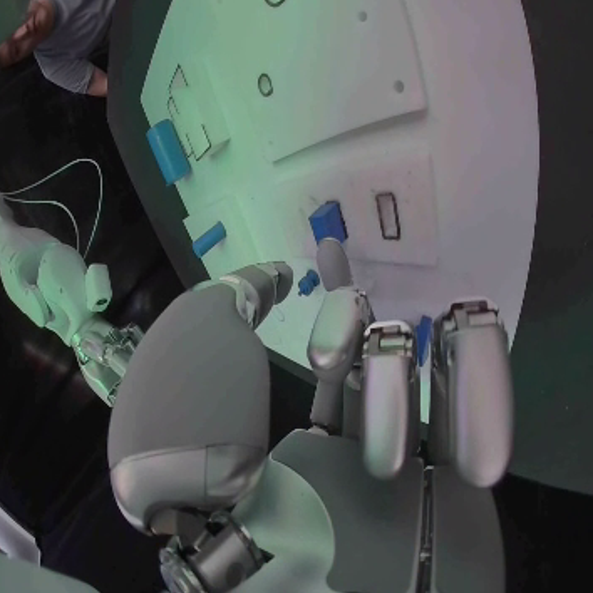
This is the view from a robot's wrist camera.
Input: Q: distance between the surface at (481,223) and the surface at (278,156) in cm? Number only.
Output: 12.8
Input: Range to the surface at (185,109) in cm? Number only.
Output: 17.1
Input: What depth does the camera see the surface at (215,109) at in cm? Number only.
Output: 16.2
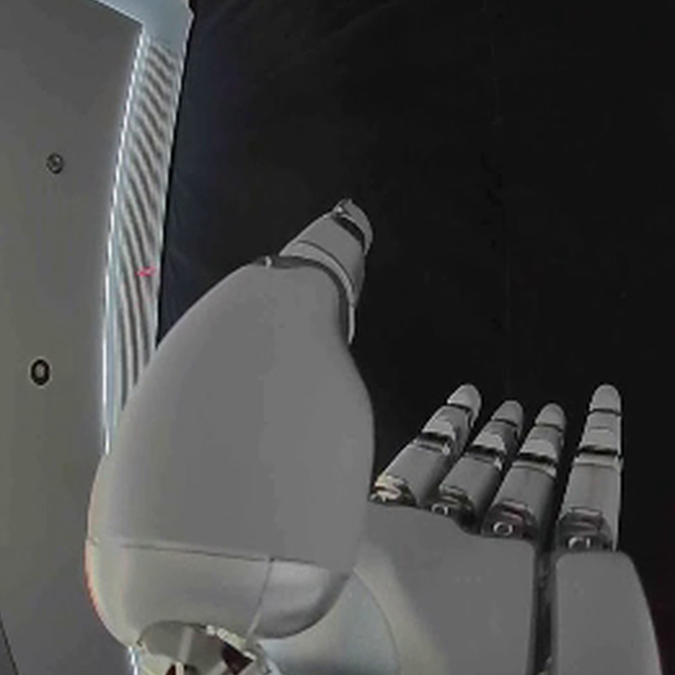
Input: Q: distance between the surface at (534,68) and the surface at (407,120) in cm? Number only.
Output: 26.1
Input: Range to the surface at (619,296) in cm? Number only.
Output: 41.7
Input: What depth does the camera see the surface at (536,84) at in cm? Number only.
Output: 48.0
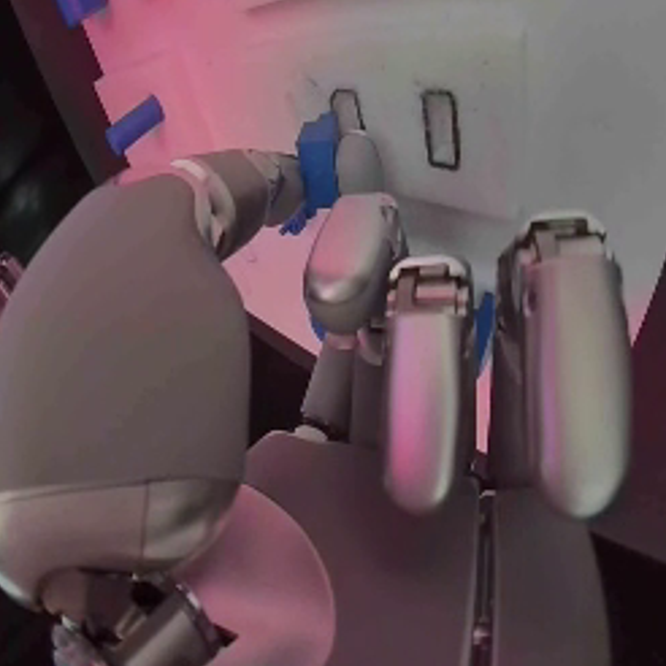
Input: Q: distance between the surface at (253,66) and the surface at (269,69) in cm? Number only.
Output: 1.2
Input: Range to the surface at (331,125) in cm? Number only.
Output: 12.5
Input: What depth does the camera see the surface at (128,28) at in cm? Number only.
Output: 17.7
